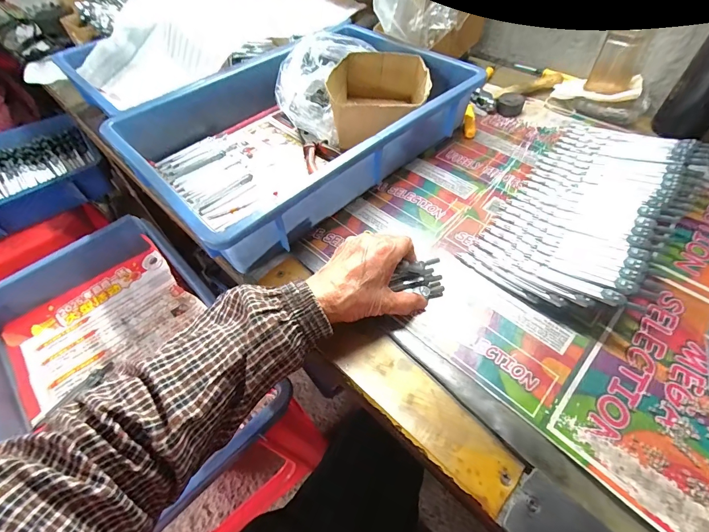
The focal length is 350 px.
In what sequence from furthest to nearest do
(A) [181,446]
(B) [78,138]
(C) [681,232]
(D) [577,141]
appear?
(B) [78,138]
(D) [577,141]
(C) [681,232]
(A) [181,446]

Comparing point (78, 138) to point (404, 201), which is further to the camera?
point (78, 138)

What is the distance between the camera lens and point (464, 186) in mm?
454

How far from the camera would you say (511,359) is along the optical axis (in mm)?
314

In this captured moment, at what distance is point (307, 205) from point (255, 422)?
0.237 metres

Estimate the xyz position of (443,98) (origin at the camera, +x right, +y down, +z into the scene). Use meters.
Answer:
(0.112, -0.210, 0.440)

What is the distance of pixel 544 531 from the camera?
0.767 feet

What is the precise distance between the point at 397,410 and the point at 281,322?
4.75 inches

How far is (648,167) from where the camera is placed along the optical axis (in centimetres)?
41.6

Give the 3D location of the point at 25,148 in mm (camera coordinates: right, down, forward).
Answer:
(-676, -240, 718)

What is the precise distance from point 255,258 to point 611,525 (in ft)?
1.188

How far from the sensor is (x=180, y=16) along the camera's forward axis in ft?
2.087

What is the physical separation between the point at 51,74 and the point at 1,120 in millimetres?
253

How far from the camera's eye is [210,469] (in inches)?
13.74

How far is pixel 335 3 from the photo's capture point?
668 millimetres

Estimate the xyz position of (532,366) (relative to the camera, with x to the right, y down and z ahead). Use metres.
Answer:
(0.157, 0.089, 0.309)

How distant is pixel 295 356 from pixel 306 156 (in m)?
0.305

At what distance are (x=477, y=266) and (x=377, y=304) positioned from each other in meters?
0.132

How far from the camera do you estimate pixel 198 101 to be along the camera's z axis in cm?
50.4

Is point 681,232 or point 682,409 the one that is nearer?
point 682,409

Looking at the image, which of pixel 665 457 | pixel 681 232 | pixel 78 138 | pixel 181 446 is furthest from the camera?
pixel 78 138

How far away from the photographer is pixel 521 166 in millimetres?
477

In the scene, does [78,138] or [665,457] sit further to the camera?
[78,138]
